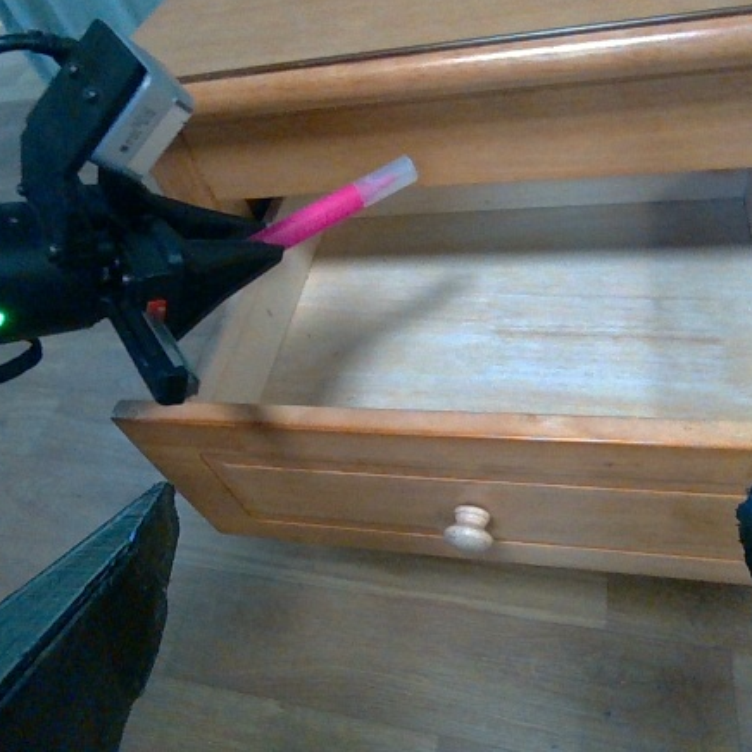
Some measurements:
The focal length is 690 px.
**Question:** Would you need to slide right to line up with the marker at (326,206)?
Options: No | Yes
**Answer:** No

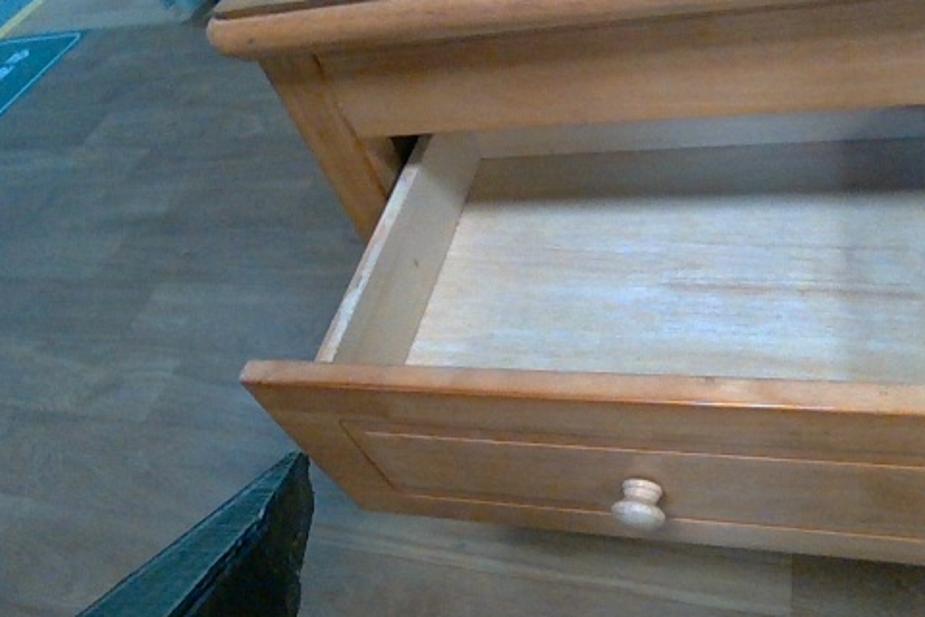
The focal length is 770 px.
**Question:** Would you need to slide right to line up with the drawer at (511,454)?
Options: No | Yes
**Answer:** No

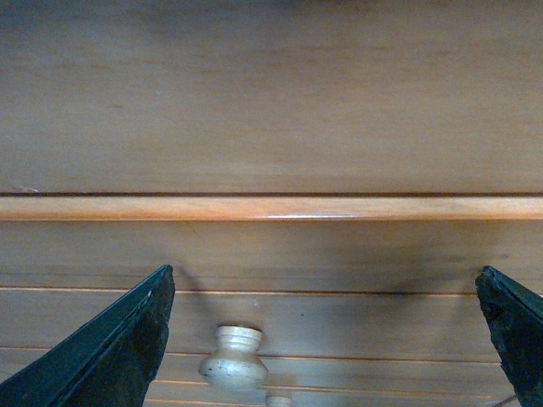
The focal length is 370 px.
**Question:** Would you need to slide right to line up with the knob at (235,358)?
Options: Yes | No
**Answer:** No

